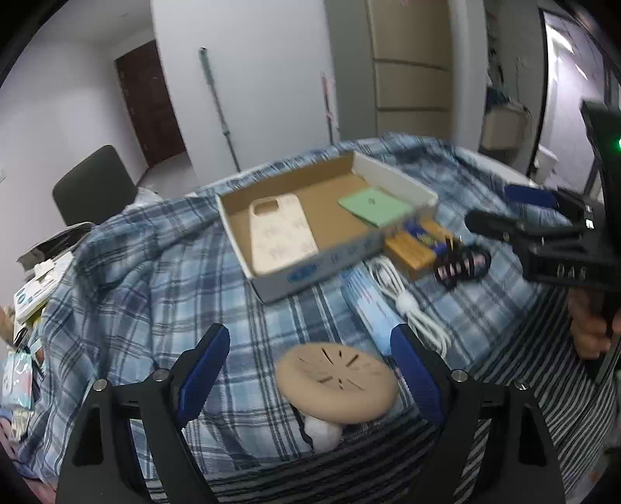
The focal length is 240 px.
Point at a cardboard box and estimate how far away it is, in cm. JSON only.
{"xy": [272, 287], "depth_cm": 21.3}
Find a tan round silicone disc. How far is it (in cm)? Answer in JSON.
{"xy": [336, 382], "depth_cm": 12.2}
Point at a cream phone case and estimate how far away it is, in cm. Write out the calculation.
Pixel: (280, 237)
Opposite edges: (250, 241), (307, 220)
Size in the image = √((307 − 250)² + (241 − 220)²) = 61 px
Real size ≈ 7.5 cm
Depth = focal length × real size ÷ size in the image = 240 × 7.5 ÷ 61 = 29.5 cm
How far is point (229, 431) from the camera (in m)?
0.14
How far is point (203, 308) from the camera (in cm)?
23.4
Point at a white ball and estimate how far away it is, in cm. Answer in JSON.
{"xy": [322, 432], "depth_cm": 10.6}
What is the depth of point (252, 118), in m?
1.17
